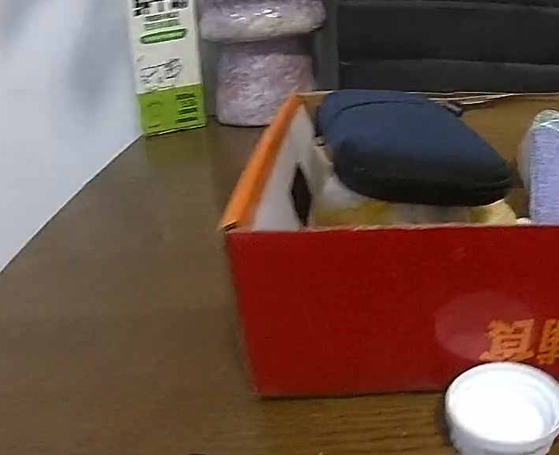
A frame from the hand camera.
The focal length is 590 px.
Operator: Tell me the distance from the camera to the surface at (428, 249). In inches, please.
Robot: I'd say 7.3 in.
Operator: Is the surface at (223, 101) more in the foreground than the surface at (458, 368)?
Robot: no
Operator: I'd like to know the distance between the surface at (428, 249) and the surface at (223, 101). In inches, please.
Robot: roughly 19.6 in
Operator: Relative to the camera, is the surface at (454, 24) nearer than the surface at (277, 317)?
Robot: no
Operator: What depth does the camera see the surface at (538, 399) at in inches?
Robot: Approximately 7.2 in.
Operator: distance from camera to the surface at (238, 277) in inches?
Robot: It's roughly 7.9 in from the lens.
